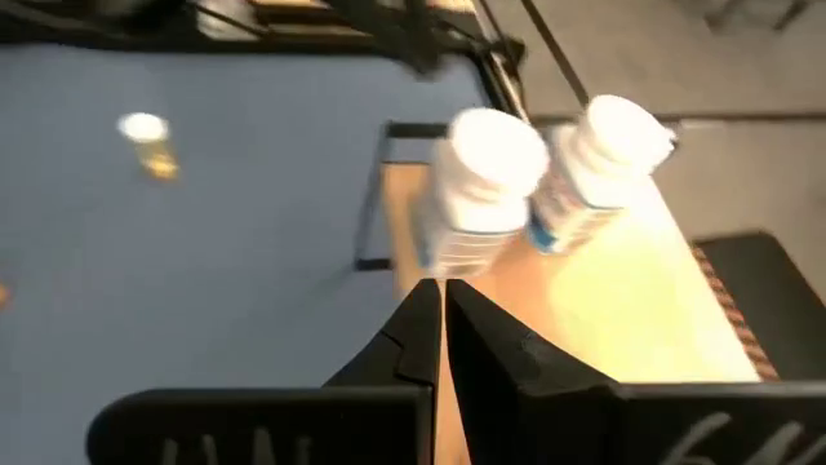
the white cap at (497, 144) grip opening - 4 cm
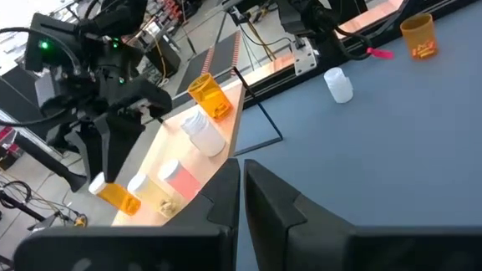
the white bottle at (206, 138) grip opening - 3 cm
